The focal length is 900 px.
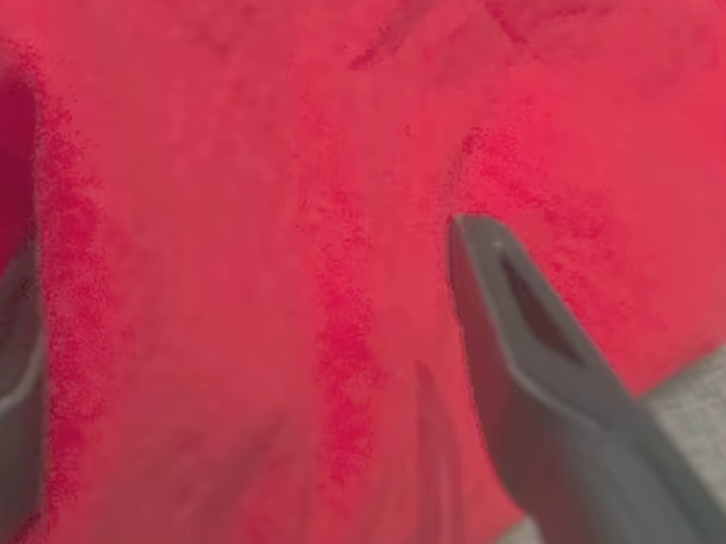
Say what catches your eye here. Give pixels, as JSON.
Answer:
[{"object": "red garment", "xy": [249, 32]}]

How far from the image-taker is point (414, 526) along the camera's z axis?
5.05 inches

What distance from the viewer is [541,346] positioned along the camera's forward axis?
0.086m

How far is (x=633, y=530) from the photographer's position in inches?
2.83

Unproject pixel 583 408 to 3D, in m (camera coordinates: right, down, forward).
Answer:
(0.018, 0.011, 0.080)

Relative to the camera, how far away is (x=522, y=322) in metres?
0.088

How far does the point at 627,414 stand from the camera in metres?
0.080

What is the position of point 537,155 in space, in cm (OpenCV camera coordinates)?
(2.9, -1.9, 15.3)

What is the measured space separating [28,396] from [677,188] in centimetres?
12.1

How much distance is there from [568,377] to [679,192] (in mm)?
91

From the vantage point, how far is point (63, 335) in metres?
0.082

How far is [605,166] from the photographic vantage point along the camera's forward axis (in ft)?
0.519

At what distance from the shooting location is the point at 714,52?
0.608ft
